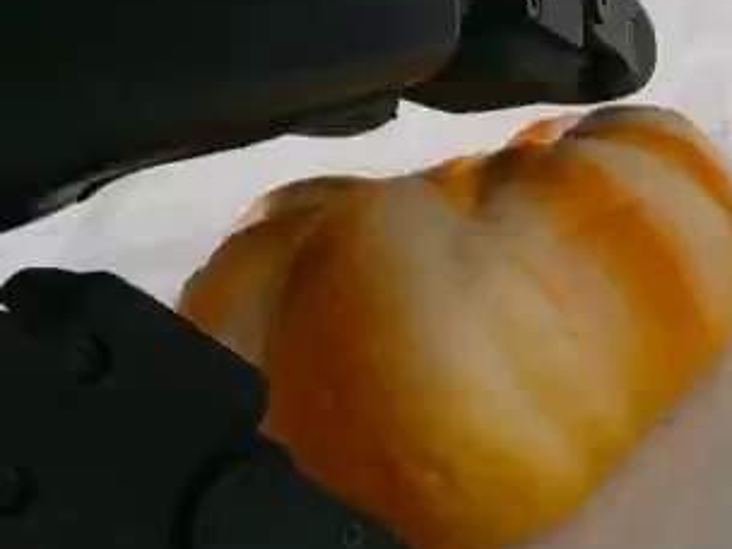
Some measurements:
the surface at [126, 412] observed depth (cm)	9
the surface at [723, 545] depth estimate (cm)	13
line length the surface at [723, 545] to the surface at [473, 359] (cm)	5
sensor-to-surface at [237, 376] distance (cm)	10
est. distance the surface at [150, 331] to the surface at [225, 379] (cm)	1
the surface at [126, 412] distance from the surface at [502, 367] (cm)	6
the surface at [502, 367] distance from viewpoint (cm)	13
